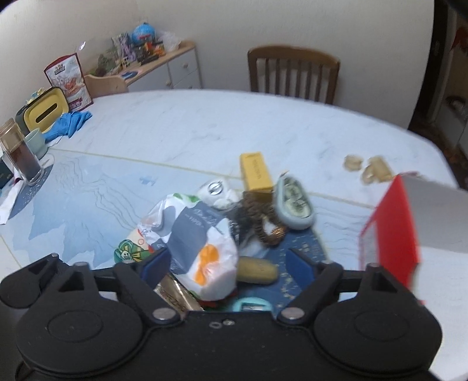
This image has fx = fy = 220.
Compared with the tissue pack at pixel (x=205, y=252), the chair at pixel (x=292, y=73) is, in distance from the camera, farther.
If the yellow box at pixel (x=256, y=173) were picked up and set down at the open red box at pixel (x=392, y=234), it would have traveled across the image to the right.
Since the tissue pack at pixel (x=205, y=252) won't move, the chair at pixel (x=292, y=73) must go to the left in the image to meet it.
